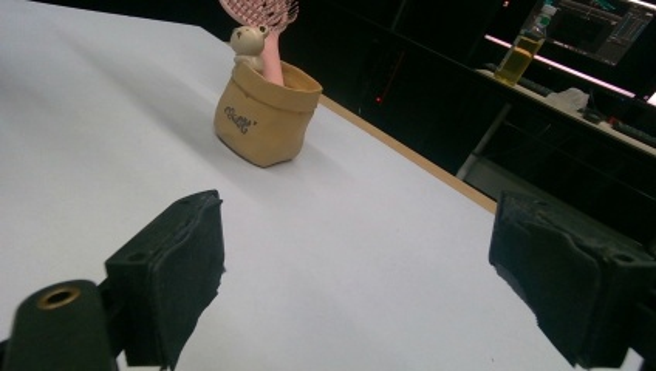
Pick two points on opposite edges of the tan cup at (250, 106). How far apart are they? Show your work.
Actual size ≈ 7.8 cm
Edge pixels: (221, 95), (305, 126)
Size in the image = √((305 − 221)² + (126 − 95)²) = 90 px
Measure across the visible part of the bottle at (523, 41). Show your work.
Actual size ≈ 7.9 cm
Edge pixels: (516, 37), (537, 50)
Size in the image = √((537 − 516)² + (50 − 37)²) = 25 px
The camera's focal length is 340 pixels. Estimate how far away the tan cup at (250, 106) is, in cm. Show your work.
Distance = focal length × actual size / size in the image = 340 × 7.8 / 90 = 29.5 cm
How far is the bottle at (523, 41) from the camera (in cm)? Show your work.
Distance = focal length × actual size / size in the image = 340 × 7.9 / 25 = 107.4 cm
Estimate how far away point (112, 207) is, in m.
0.203
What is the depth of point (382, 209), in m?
0.315
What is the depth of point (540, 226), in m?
0.075
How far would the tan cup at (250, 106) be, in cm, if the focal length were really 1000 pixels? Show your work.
Distance = focal length × actual size / size in the image = 1000 × 7.8 / 90 = 86.7 cm
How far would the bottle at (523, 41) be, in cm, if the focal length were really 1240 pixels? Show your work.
Distance = focal length × actual size / size in the image = 1240 × 7.9 / 25 = 391.8 cm
